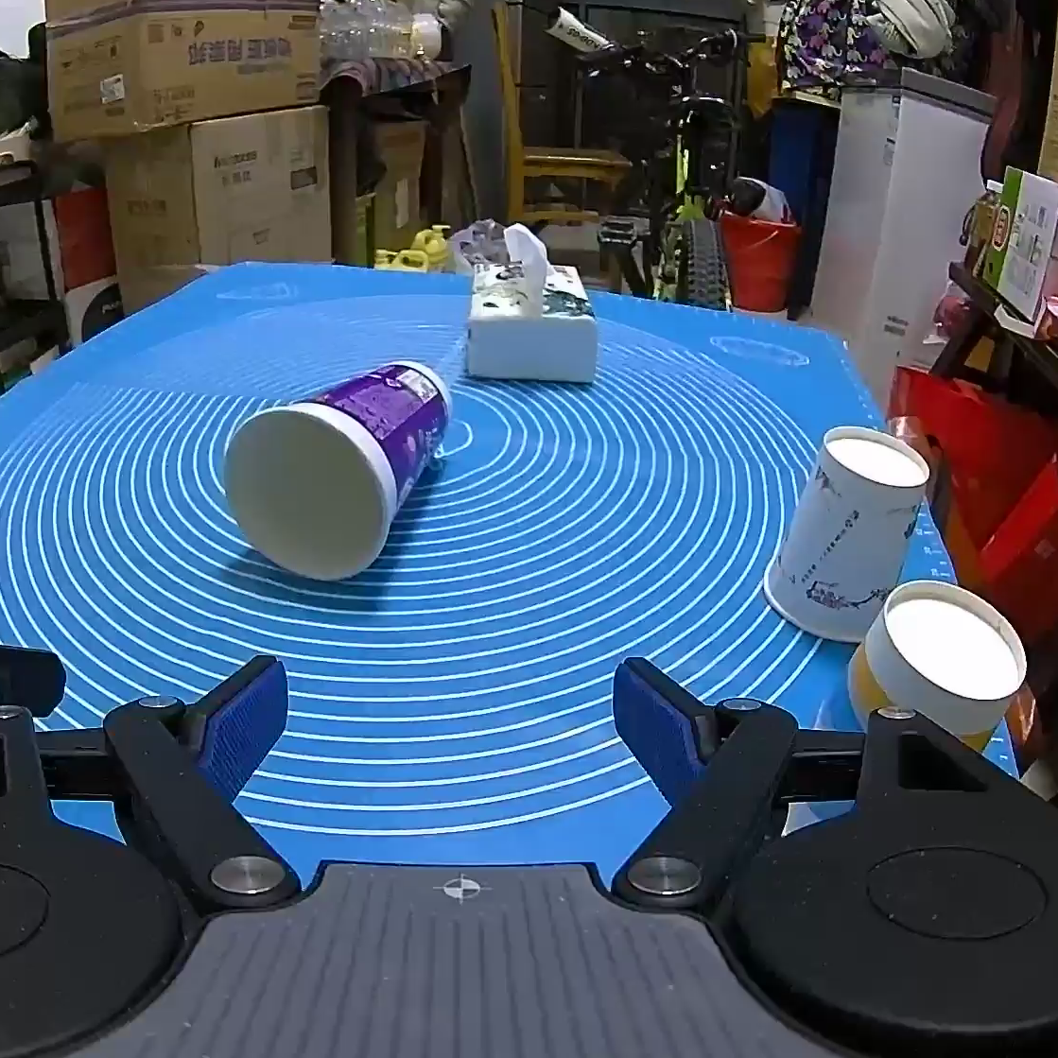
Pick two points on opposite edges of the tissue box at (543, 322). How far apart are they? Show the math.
Physical size ≈ 8.7 cm
Edges: (469, 319), (596, 325)
Size in the image = √((596 - 469)² + (325 - 319)²) = 127 px
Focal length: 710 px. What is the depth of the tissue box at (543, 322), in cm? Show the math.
Depth = focal length · physical size / size in the image = 710 · 8.7 / 127 = 48.6 cm
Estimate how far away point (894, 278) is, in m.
1.23
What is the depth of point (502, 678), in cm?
26.7
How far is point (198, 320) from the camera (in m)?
0.60
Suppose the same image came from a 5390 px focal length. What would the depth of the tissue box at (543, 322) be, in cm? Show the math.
Depth = focal length · physical size / size in the image = 5390 · 8.7 / 127 = 369.2 cm
